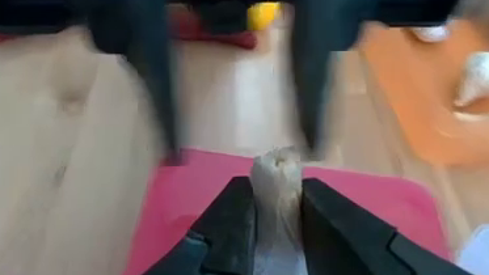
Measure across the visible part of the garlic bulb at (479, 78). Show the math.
Actual span ≈ 4.4 cm
Edges: (471, 56), (487, 96)
Apparent span = √((487 - 471)² + (96 - 56)²) = 43 px
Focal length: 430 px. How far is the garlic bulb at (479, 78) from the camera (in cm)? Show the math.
Distance from the camera = focal length · actual span / apparent span = 430 · 4.4 / 43 = 44.0 cm
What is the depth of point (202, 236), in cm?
7.4
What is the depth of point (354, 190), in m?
0.292
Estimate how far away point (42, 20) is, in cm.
15.6
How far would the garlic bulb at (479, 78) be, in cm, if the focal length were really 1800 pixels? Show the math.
Distance from the camera = focal length · actual span / apparent span = 1800 · 4.4 / 43 = 184.2 cm
